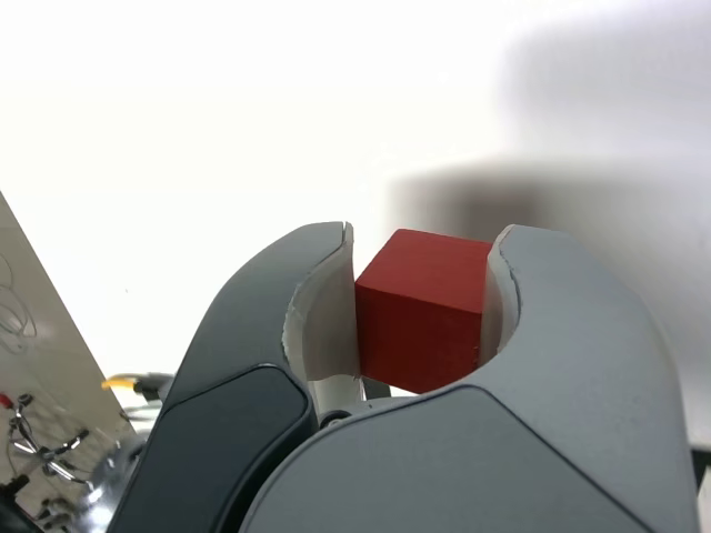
Operator: Tell me the distance from the viewpoint to the point at x=53, y=364.
Robot: 78.2 inches.
Operator: Am I right that the point at x=193, y=503 is closer to the camera than the point at x=277, y=323, or not? (yes/no)
Robot: Yes.
Operator: Given the point at x=391, y=309 and the point at x=547, y=214, return the one closer to the camera.
Robot: The point at x=391, y=309.
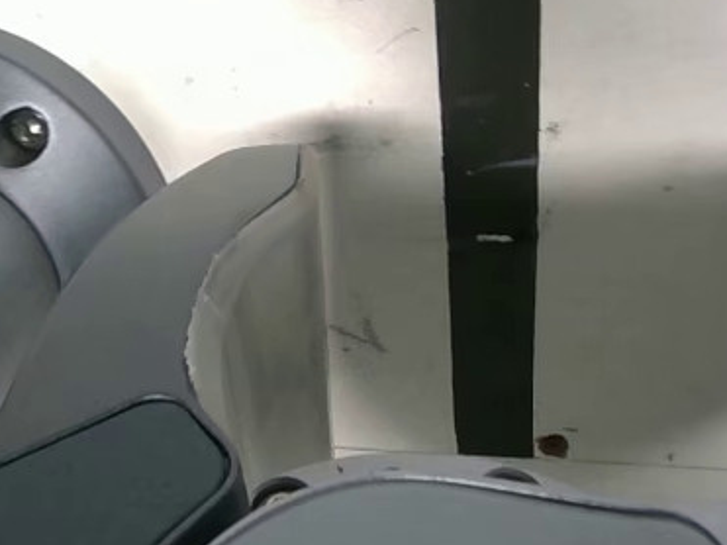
Operator: Tell me the distance from the viewpoint to the point at x=96, y=381.
Robot: 3.0 inches.
Operator: Am I right that the point at x=665, y=349 is closer to the camera than the point at x=602, y=32, or not? (yes/no)
Robot: No.
Operator: Given the point at x=682, y=32 and the point at x=573, y=240, return the one closer to the camera.
Robot: The point at x=682, y=32.
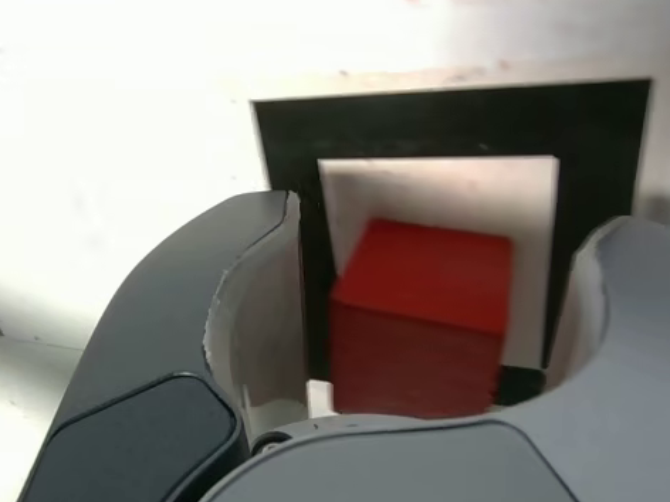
Operator: Tell me the distance from the viewpoint to the point at x=410, y=16.
Robot: 5.2 inches.
Operator: Am I right that the point at x=136, y=375 is closer to the camera than the point at x=393, y=393, or not? (yes/no)
Robot: Yes.
Operator: Given the point at x=14, y=325 and the point at x=609, y=77, return the one closer to the camera.
Robot: The point at x=609, y=77.
